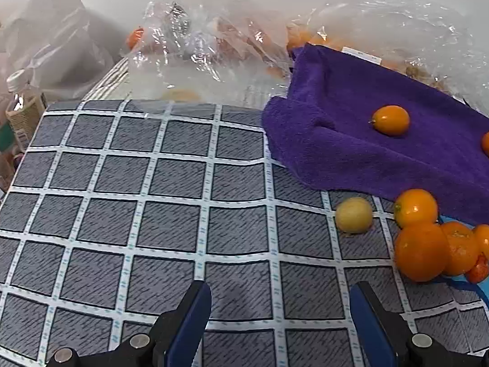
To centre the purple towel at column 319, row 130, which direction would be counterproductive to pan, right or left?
left
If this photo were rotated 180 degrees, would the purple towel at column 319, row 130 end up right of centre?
no
